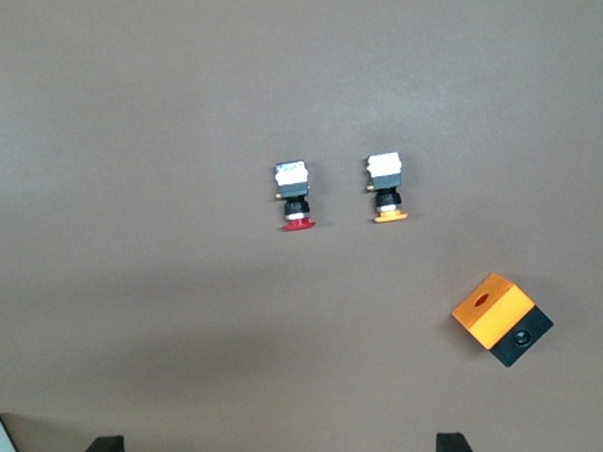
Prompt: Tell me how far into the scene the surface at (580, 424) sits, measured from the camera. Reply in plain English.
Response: It's about 25.4 inches away.

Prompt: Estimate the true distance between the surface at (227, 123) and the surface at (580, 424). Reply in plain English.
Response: That's roughly 22.7 inches.

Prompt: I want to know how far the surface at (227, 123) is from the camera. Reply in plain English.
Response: Maybe 24.6 inches.

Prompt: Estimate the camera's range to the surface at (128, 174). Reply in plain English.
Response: Looks like 25.0 inches.

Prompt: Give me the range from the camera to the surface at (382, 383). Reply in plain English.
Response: Around 25.6 inches.

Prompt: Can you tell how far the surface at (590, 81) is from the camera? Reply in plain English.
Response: 23.9 inches.

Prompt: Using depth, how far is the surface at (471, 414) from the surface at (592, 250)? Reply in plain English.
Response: About 9.9 inches, straight-line.

